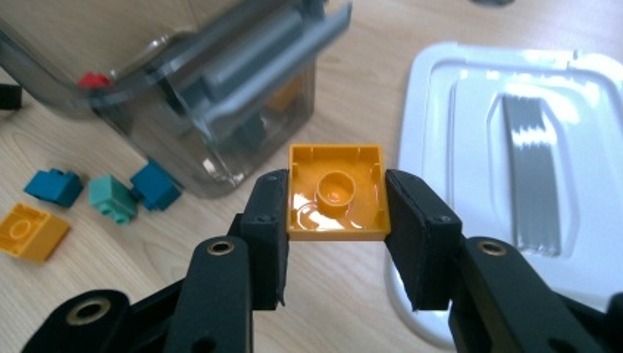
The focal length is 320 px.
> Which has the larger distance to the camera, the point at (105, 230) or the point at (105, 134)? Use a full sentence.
From the camera's viewpoint, the farther of the point at (105, 230) and the point at (105, 134) is the point at (105, 134).
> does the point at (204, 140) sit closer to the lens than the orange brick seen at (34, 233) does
Yes.
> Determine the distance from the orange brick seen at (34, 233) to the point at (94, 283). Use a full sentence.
The straight-line distance between the orange brick seen at (34, 233) and the point at (94, 283) is 2.0 in.
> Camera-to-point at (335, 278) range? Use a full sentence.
The point at (335, 278) appears at a camera distance of 7.8 in.
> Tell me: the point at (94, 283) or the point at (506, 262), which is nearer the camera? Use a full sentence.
Looking at the point at (94, 283) and the point at (506, 262), what sits nearer the lens is the point at (506, 262).
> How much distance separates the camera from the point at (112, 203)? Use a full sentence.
Relative to the camera, the point at (112, 203) sits at a depth of 8.3 in.
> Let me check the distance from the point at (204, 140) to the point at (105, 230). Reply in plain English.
Straight-line distance, the point at (204, 140) to the point at (105, 230): 5.0 in.
